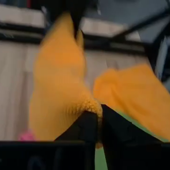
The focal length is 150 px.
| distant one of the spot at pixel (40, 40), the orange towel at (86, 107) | The spot at pixel (40, 40). |
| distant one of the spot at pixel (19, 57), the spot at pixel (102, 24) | The spot at pixel (102, 24). |
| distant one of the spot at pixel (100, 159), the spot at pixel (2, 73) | The spot at pixel (2, 73). |
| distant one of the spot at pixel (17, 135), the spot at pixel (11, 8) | The spot at pixel (11, 8). |
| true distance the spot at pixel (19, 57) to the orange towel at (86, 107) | 17.9 inches. |
